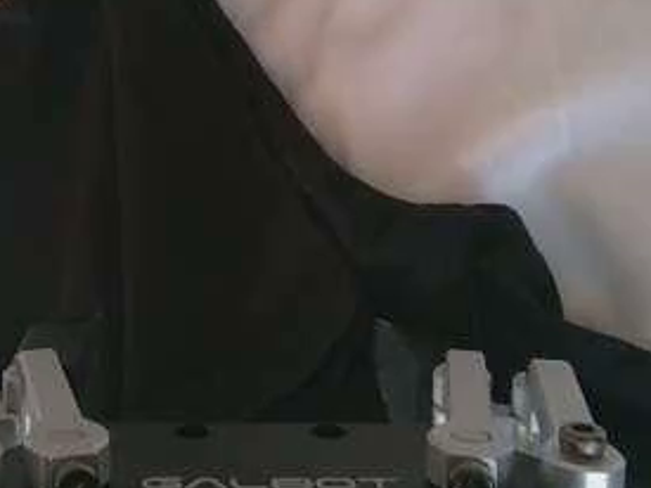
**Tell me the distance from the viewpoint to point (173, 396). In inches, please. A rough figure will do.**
10 inches

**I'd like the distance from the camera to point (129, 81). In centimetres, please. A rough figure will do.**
28 centimetres

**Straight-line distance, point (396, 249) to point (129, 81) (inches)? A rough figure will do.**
4 inches

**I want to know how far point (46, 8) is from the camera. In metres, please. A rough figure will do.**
0.33 metres

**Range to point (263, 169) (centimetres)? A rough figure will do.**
26 centimetres

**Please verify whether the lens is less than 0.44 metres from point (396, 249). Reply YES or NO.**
YES

